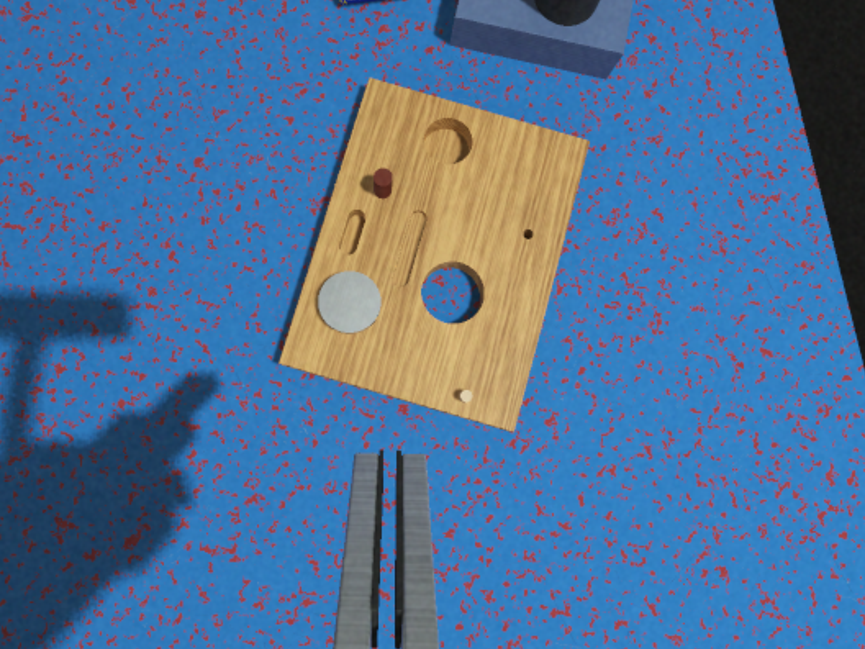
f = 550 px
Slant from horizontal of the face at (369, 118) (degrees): 0 degrees
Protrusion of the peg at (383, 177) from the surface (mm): 20 mm
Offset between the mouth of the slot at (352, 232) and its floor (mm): 10 mm
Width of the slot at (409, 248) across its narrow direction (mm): 11 mm
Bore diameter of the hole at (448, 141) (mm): 32 mm
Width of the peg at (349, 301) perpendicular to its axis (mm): 39 mm
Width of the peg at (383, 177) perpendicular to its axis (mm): 12 mm
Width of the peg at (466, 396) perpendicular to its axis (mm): 7 mm
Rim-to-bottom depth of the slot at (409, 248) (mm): 3 mm
